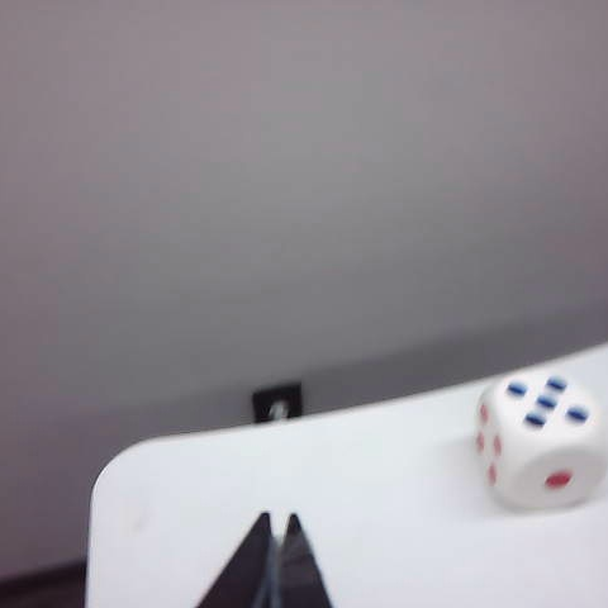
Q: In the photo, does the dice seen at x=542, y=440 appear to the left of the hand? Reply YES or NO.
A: NO
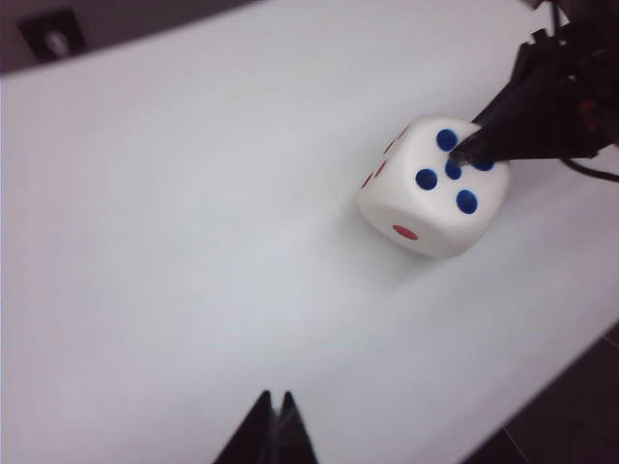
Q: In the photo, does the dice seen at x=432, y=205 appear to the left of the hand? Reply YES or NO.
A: NO
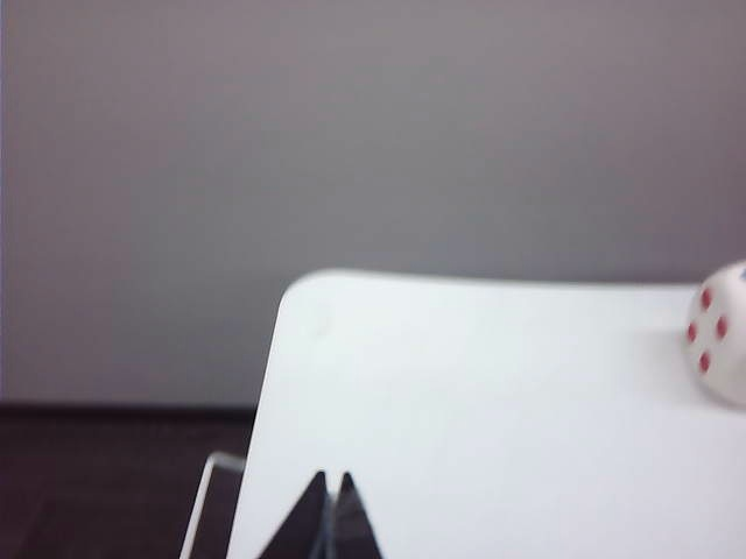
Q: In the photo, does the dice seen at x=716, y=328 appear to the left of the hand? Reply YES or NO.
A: NO
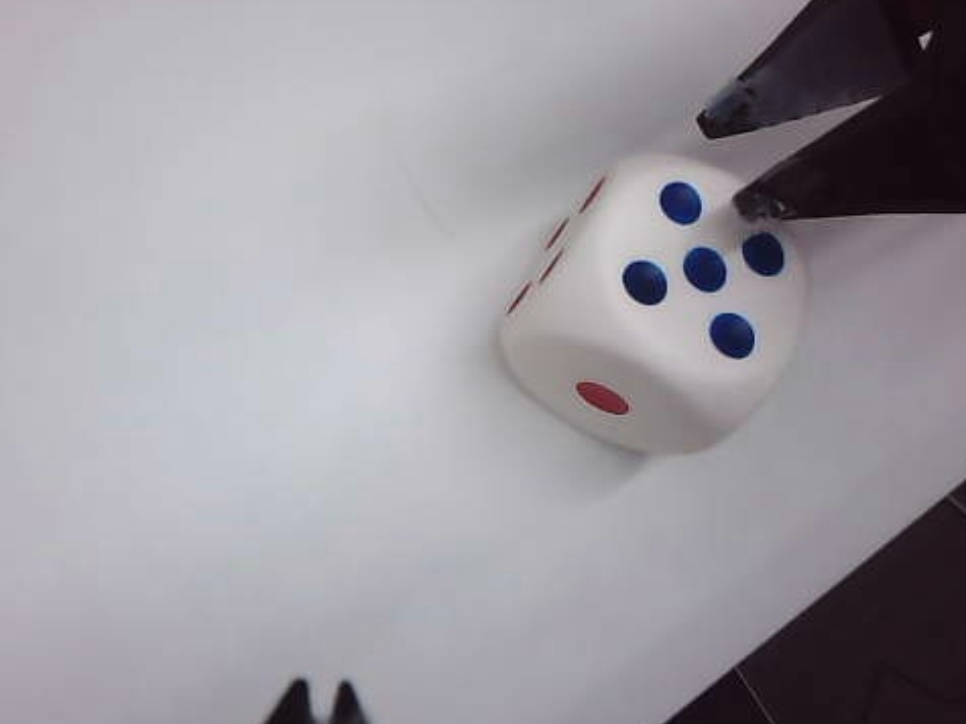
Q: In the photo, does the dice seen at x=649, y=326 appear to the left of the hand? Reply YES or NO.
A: NO
